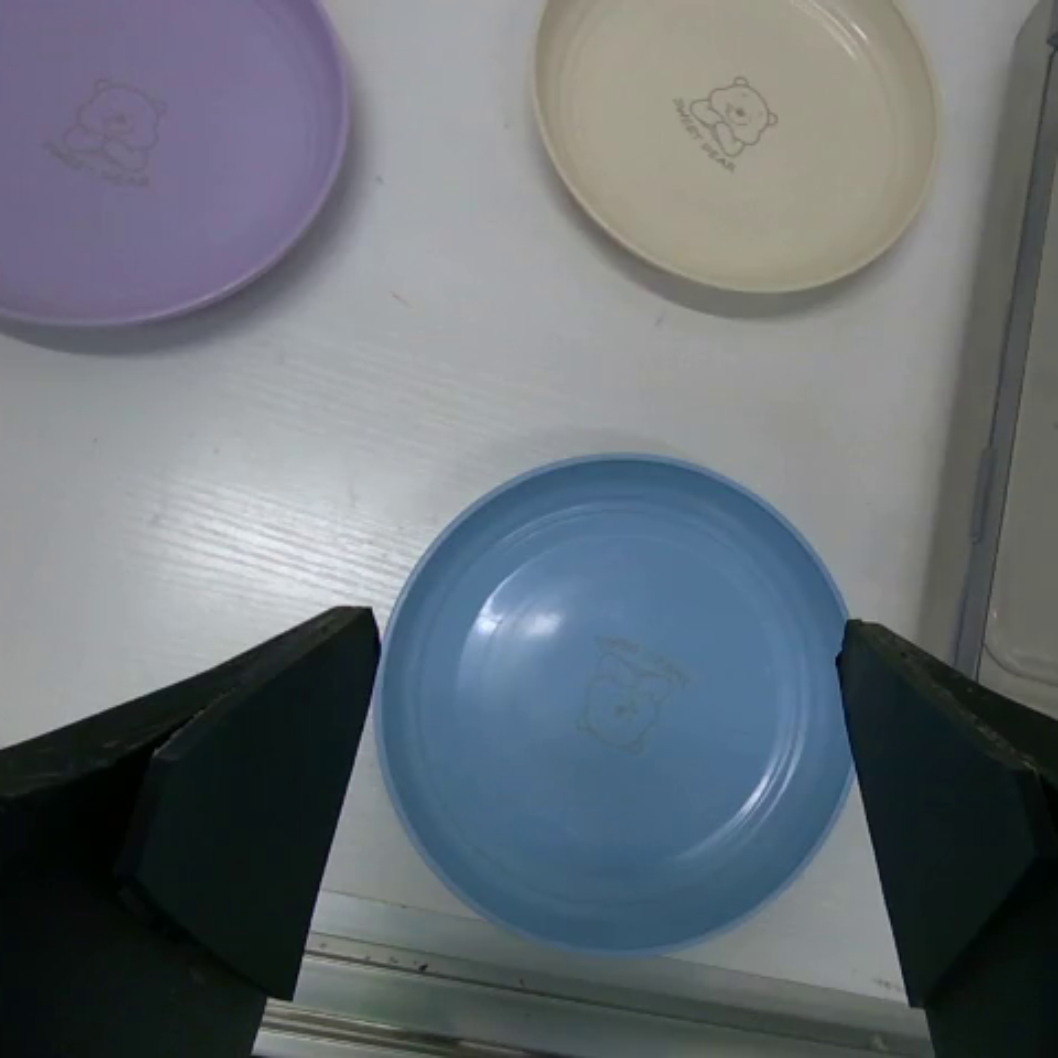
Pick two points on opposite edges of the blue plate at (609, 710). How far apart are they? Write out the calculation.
Actual size: about 19.7 cm
Edges: (612, 457), (612, 953)
Size in the image = 953 - 457 = 496 px
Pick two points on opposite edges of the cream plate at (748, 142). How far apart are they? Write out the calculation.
Actual size: about 19.0 cm
Edges: (547, 146), (935, 146)
Size in the image = 935 - 547 = 388 px
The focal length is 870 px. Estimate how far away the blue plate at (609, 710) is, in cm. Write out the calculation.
Distance from the camera = focal length * actual size / size in the image = 870 * 19.7 / 496 = 34.6 cm
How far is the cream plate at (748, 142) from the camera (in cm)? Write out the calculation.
Distance from the camera = focal length * actual size / size in the image = 870 * 19.0 / 388 = 42.6 cm
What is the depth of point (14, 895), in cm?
6.5
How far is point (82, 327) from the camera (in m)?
0.34
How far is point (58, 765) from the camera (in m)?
0.08
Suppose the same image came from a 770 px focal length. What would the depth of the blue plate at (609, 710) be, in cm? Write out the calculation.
Distance from the camera = focal length * actual size / size in the image = 770 * 19.7 / 496 = 30.6 cm
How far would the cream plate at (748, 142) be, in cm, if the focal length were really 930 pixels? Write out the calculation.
Distance from the camera = focal length * actual size / size in the image = 930 * 19.0 / 388 = 45.5 cm
